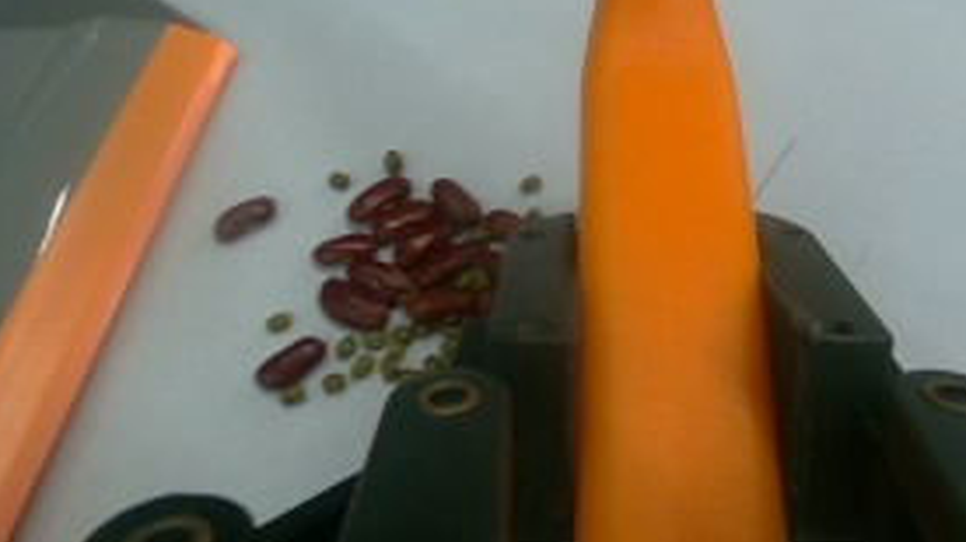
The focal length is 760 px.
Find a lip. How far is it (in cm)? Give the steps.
Position in the image: (61, 323)
Opposite edges: (0, 327), (86, 374)
Span in the image = √((86 - 0)² + (374 - 327)²) = 98 px
True span ≈ 1.9 cm
Distance = focal length × true span / span in the image = 760 × 1.9 / 98 = 14.7 cm
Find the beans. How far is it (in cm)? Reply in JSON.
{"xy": [390, 281], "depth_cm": 17.3}
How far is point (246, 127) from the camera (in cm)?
19.4
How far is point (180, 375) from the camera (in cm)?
16.2
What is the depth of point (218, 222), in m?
0.178
